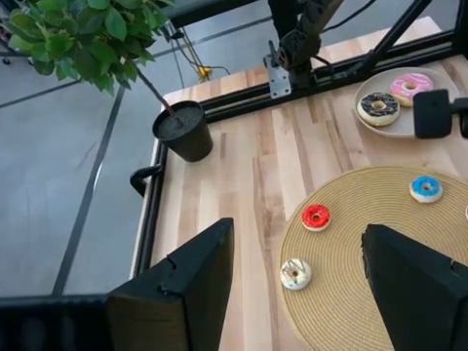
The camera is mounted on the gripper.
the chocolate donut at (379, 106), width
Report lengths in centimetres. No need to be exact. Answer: 8 centimeters
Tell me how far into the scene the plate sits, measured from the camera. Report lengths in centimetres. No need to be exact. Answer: 61 centimeters
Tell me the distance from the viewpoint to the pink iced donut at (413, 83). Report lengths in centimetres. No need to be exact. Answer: 64 centimeters
